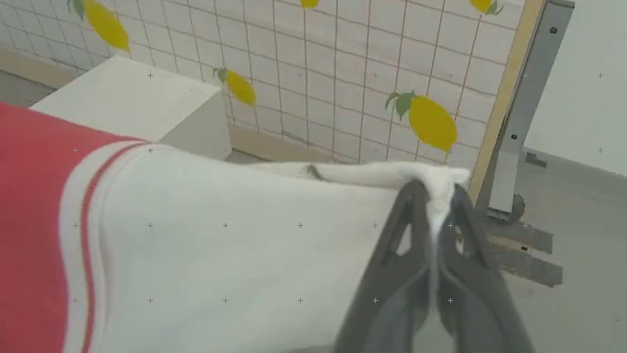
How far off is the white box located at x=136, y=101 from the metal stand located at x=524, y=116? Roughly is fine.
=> 641 mm
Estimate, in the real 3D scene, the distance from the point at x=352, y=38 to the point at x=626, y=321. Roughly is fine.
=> 617 mm
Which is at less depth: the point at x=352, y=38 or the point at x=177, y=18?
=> The point at x=352, y=38
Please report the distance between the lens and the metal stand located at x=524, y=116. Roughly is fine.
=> 738 mm
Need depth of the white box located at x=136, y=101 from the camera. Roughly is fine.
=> 826 mm
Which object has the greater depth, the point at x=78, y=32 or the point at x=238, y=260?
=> The point at x=78, y=32
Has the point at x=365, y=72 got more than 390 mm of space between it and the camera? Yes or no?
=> Yes
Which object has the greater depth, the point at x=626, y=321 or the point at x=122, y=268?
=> The point at x=626, y=321
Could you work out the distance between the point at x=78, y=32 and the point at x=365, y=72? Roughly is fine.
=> 554 mm
